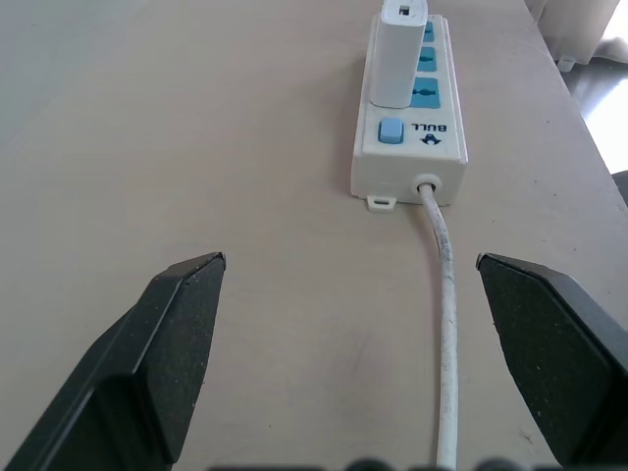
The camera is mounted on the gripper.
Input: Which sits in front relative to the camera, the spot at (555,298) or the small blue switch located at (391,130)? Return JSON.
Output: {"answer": "spot at (555,298)"}
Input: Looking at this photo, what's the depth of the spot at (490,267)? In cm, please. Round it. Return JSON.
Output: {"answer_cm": 10}
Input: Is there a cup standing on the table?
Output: No, there is no cup on the table.
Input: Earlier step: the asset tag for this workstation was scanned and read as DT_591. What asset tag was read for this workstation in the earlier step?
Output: The asset tag was read as DT_591.
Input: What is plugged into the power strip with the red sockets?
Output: The sockets on the power strip are blue, not red, and a white plug-in adapter is in it.
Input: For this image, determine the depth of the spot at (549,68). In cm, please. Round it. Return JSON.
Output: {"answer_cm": 30}
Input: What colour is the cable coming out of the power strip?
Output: White
